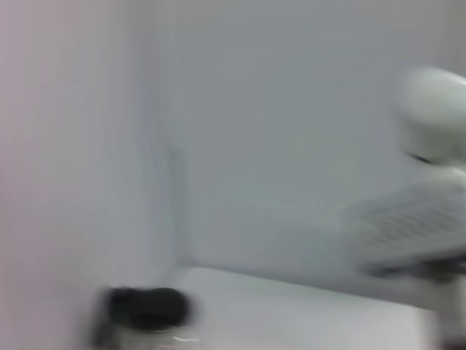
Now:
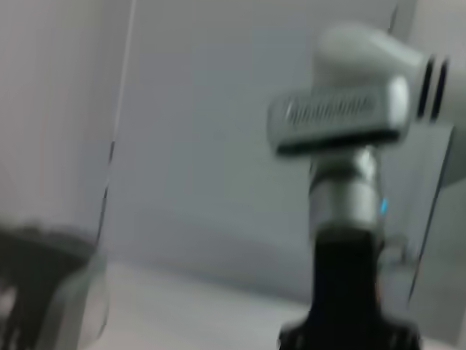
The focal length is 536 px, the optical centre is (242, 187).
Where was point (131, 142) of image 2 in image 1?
[212, 148]
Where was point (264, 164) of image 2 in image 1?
[354, 155]
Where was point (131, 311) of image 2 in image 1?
[240, 331]
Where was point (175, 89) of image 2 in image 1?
[248, 89]
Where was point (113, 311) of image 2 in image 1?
[224, 334]
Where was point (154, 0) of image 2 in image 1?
out of view
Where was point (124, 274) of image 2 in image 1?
[226, 278]
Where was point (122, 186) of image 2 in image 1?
[210, 191]
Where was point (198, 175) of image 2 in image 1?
[284, 173]
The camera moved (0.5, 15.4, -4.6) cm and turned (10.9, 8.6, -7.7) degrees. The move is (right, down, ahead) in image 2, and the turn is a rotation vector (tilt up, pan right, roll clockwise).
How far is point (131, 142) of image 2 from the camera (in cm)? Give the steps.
Match in image 1: (212, 148)
Lens distortion: small
Without the rotation = (212, 148) rotated by (-10.9, -8.6, 7.7) degrees = (128, 241)
Parallax in y = 241 - 142 = 99 px
Pixels from centre = 241 - 187 = 54 px
Depth = (focal length · move down - pixels from centre · move ahead) / parallax = (536 · 15.4 - 54 · (-4.6)) / 99 = (8254.4 - (-248.4)) / 99 = 8502.8 / 99 = 85.9 cm
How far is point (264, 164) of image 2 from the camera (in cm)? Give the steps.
Match in image 1: (354, 155)
Lens distortion: small
Without the rotation = (354, 155) rotated by (-10.9, -8.6, 7.7) degrees = (269, 267)
Parallax in y = 267 - 164 = 103 px
Pixels from centre = 267 - 187 = 80 px
Depth = (focal length · move down - pixels from centre · move ahead) / parallax = (536 · 15.4 - 80 · (-4.6)) / 103 = (8254.4 - (-368)) / 103 = 8622.4 / 103 = 83.7 cm
